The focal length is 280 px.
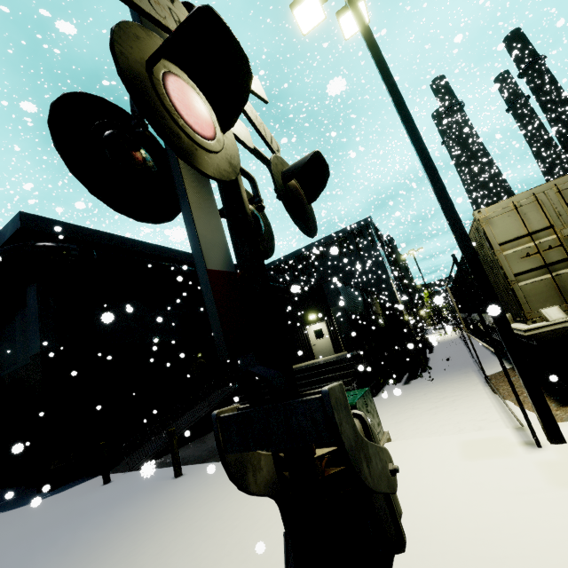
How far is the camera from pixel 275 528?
12.8ft

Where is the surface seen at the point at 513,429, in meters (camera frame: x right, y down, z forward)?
(3.89, 2.46, 4.82)

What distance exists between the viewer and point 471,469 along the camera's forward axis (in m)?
3.97

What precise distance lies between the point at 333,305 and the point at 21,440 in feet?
58.1

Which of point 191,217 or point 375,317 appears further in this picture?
point 375,317

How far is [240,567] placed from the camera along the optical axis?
131 inches

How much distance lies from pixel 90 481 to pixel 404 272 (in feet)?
142

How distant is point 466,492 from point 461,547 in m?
0.96

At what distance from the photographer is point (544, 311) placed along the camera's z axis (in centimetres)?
559

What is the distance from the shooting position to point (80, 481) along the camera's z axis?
10086 millimetres

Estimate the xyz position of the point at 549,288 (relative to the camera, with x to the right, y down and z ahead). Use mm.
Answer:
(5356, 98, 5723)

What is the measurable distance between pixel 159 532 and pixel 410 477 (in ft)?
13.7

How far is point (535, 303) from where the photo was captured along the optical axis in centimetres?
581

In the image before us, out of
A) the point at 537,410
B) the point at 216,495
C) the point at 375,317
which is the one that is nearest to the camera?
the point at 537,410

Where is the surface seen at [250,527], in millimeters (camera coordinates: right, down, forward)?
(-480, 3512, 4094)

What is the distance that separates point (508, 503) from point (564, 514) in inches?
18.8

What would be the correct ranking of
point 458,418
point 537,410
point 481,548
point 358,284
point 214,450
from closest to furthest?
1. point 481,548
2. point 537,410
3. point 458,418
4. point 214,450
5. point 358,284

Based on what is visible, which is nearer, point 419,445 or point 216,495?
point 419,445

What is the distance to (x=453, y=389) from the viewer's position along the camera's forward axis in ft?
29.1

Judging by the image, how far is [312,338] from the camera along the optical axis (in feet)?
68.4

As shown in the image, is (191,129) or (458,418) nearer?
(191,129)

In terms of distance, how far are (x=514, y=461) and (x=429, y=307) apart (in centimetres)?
6876

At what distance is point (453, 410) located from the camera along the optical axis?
7.00m
